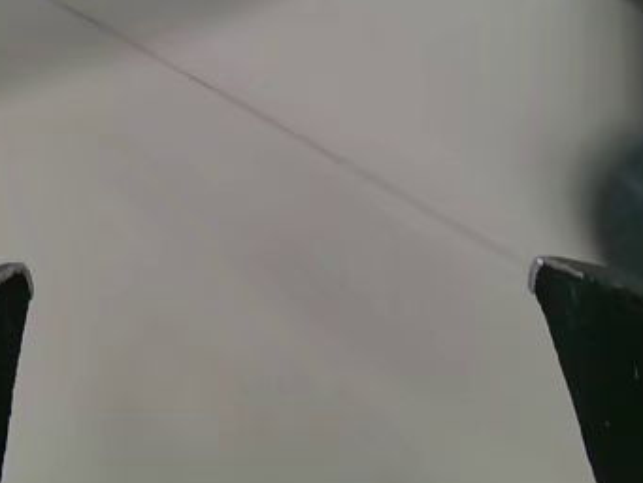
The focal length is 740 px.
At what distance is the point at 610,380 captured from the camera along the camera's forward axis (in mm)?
89

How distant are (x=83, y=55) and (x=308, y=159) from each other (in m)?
0.09

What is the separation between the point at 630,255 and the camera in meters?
0.20

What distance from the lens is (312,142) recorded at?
22.7cm

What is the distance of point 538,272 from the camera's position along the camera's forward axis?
105mm

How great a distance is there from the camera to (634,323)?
8.3cm

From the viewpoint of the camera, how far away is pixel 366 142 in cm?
23.0

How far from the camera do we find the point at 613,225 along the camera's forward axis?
19.4cm

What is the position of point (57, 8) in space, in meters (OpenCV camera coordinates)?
(-0.096, -0.085, 0.257)

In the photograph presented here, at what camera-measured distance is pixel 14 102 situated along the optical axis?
8.66 inches

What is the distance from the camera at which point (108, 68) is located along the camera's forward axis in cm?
23.8

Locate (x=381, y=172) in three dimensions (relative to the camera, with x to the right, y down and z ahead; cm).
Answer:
(1.7, -2.0, 22.2)

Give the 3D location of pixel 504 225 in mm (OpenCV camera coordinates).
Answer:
(50, -5, 212)
